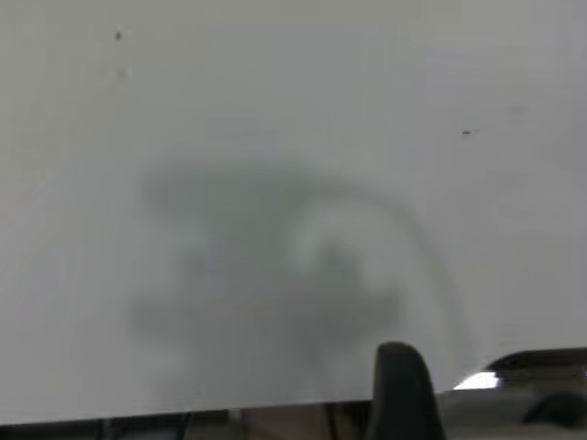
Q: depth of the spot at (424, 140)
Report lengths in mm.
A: 419
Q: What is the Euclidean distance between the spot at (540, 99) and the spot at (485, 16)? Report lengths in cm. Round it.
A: 6
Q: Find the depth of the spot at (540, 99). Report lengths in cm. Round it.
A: 42
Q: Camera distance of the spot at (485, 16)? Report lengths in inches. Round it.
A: 16
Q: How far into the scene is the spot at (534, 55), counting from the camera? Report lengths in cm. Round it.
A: 41
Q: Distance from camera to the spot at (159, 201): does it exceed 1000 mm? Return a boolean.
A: False
